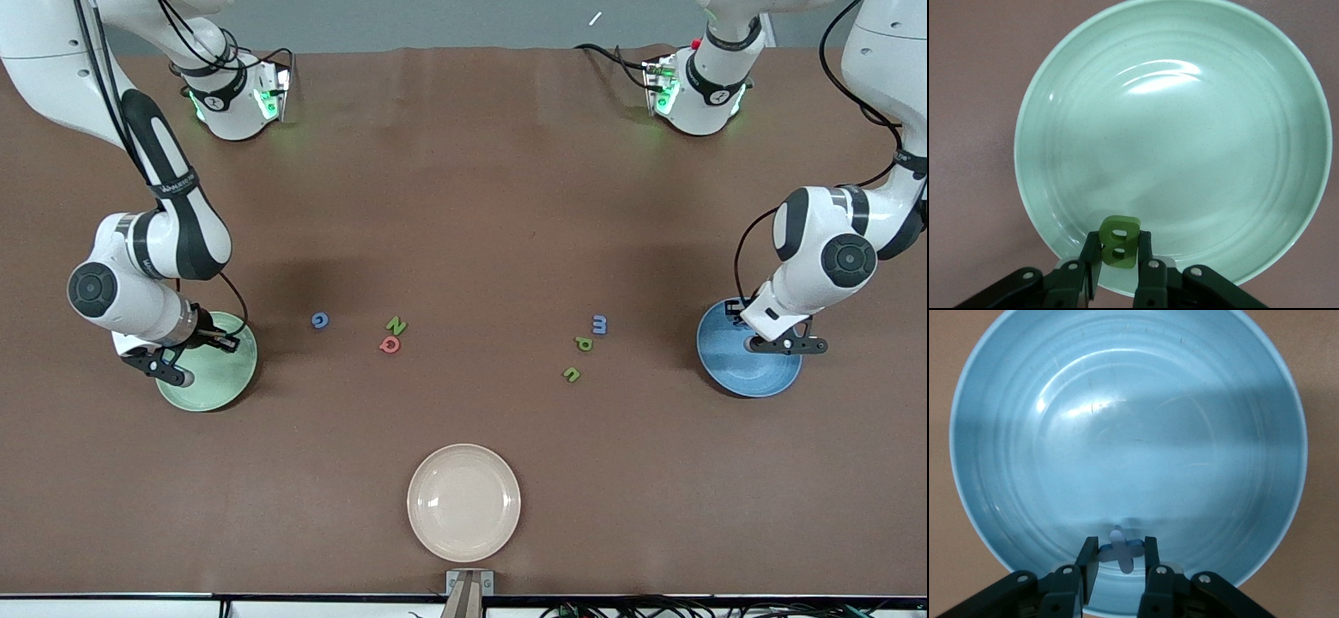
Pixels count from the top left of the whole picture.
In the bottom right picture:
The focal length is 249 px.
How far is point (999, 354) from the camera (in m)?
0.135
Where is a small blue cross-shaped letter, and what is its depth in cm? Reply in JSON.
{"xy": [1122, 557], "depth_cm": 15.2}
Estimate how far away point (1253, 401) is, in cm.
13.5
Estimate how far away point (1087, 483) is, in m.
0.162
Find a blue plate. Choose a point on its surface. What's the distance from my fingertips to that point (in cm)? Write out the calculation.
Where the fingertips would meet: pixel (1120, 561), depth ≈ 16.4 cm
Blue plate: pixel (1121, 425), depth ≈ 15.1 cm
Ahead = object depth - fingertip depth = 15.1 - 16.4 = -1.3 cm
Right of the fingertips ≈ 0.1 cm
Down from the fingertips ≈ -8.7 cm
Distance = sqrt(ahead^2 + right^2 + down^2) = sqrt((-1.3)^2 + 0.1^2 + (-8.7)^2) = 8.8 cm
